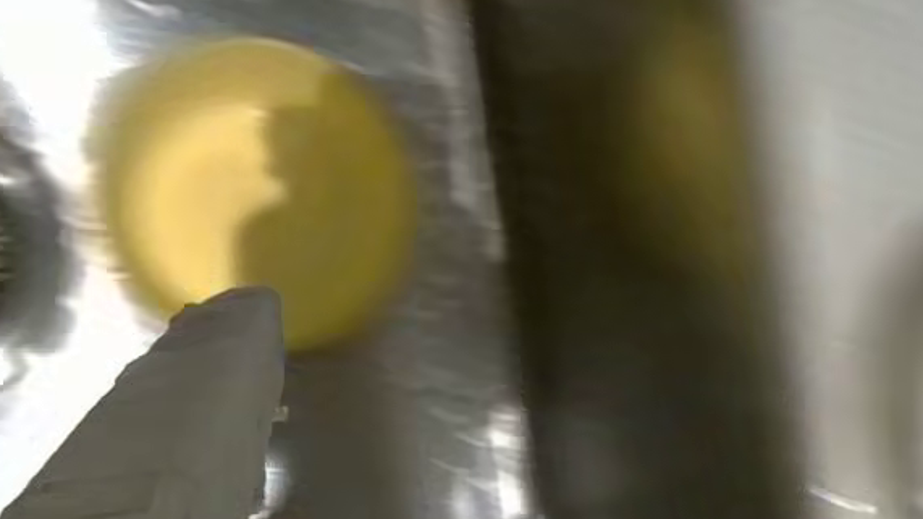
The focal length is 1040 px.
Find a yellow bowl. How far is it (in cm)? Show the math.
Position in the image: (246, 180)
Edges: (93, 145), (417, 230)
Span in the image = sqrt((417 - 93)^2 + (230 - 145)^2) = 335 px
Real span: about 13.9 cm
Depth = focal length * real span / span in the image = 1040 * 13.9 / 335 = 43.2 cm
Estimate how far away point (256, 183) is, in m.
0.44
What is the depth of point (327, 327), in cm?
44.6
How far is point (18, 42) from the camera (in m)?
0.43
